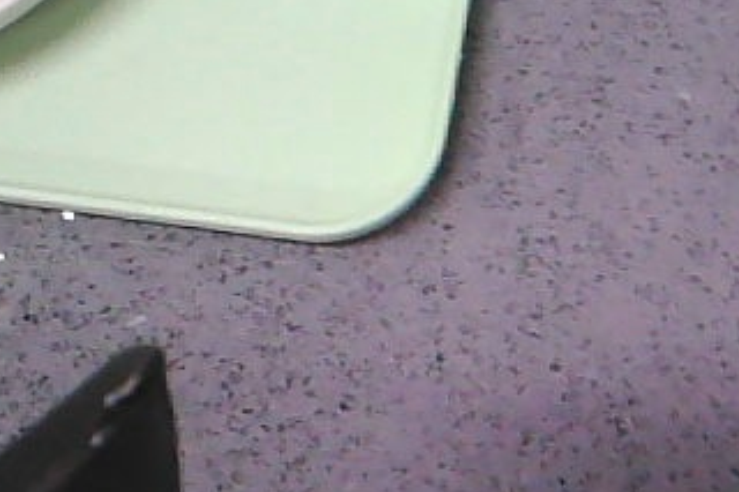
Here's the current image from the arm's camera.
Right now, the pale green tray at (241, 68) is 237 mm from the gripper tips.
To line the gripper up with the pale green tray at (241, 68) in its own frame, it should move 74 mm to the left and 36 mm down.
